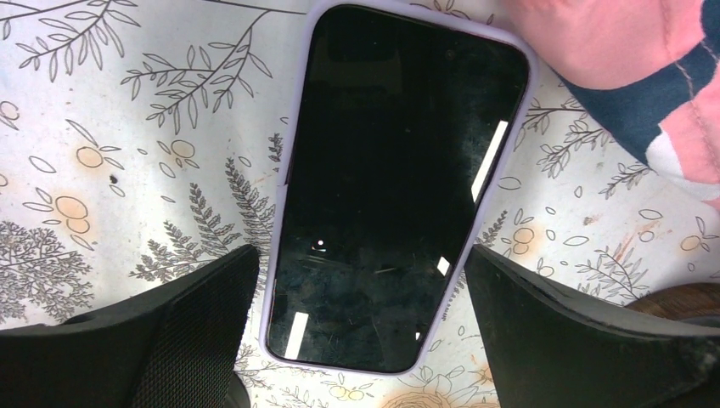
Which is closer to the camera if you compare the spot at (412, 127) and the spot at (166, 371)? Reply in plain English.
That would be the spot at (166, 371).
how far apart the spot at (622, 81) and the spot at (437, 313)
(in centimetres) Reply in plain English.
Around 10.6 cm.
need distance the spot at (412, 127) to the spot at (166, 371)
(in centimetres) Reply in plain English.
9.6 cm
